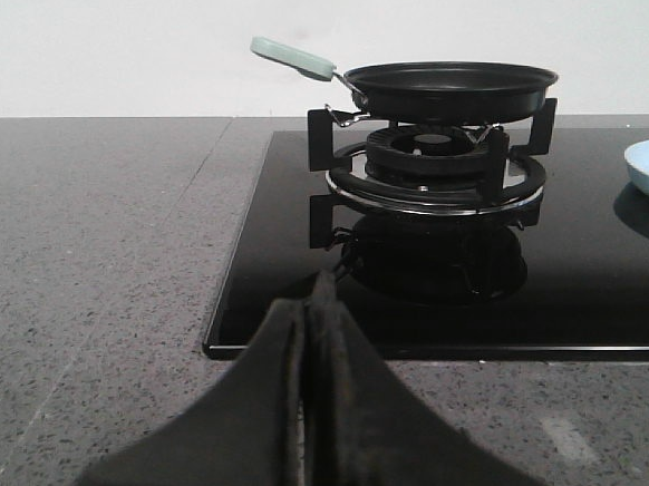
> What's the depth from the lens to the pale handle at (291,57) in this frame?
38.2 centimeters
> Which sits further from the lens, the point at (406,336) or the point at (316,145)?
the point at (316,145)
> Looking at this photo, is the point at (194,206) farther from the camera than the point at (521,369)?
yes
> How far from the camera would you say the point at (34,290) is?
31.0 centimeters
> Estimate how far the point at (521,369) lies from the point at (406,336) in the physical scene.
5.2 centimeters
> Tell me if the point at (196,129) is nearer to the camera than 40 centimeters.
no
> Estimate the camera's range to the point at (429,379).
24.1 centimeters
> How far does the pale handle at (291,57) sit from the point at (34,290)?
22.4 centimeters
